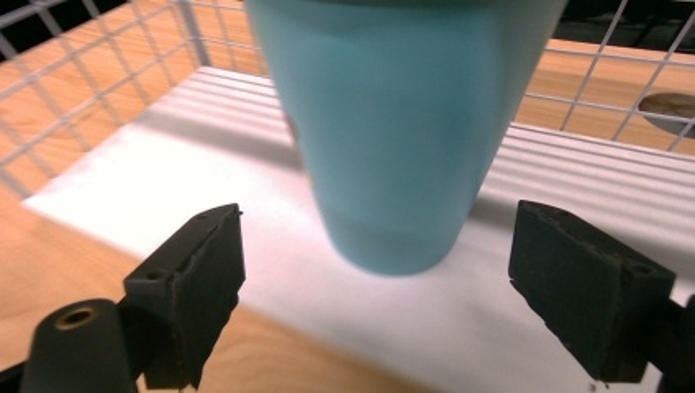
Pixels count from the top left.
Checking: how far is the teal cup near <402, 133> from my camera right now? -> approximately 9.1 centimeters
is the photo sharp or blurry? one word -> blurry
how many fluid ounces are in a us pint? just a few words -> 16 fluid ounces
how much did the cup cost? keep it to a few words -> can't tell from the photo
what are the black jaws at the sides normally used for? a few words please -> gripping and picking up objects
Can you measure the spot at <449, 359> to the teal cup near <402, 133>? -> approximately 9.4 centimeters
